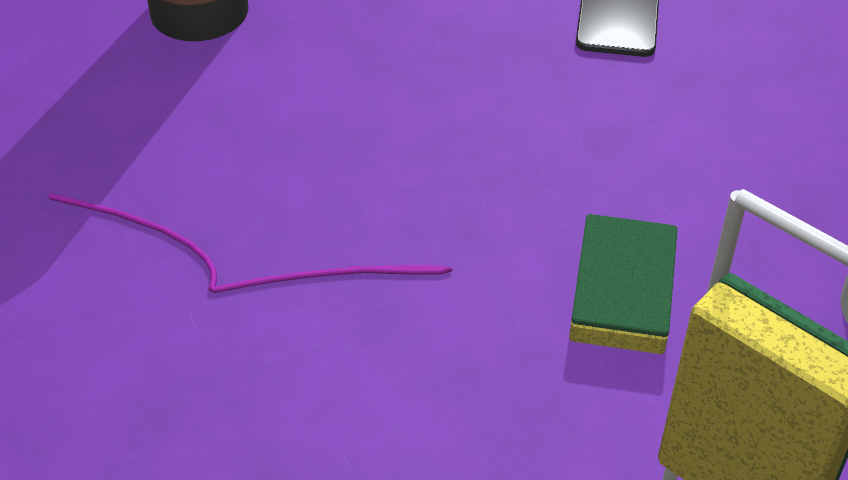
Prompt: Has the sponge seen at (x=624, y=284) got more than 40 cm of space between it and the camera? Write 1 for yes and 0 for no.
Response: 1

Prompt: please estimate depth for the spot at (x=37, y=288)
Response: approximately 100.5 cm

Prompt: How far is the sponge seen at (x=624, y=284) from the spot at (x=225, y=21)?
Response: approximately 44.6 cm

